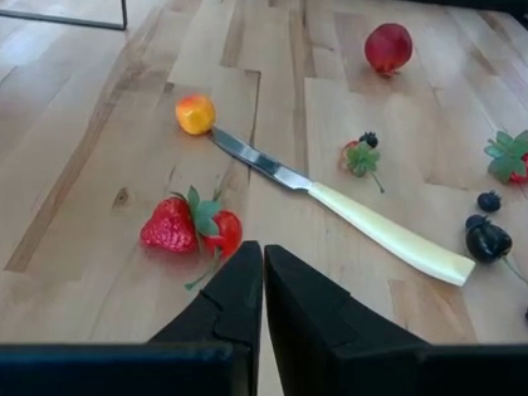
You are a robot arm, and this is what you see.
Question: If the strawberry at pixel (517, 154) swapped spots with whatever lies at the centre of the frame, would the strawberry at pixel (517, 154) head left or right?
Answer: left

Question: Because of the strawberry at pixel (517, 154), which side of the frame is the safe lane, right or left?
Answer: left

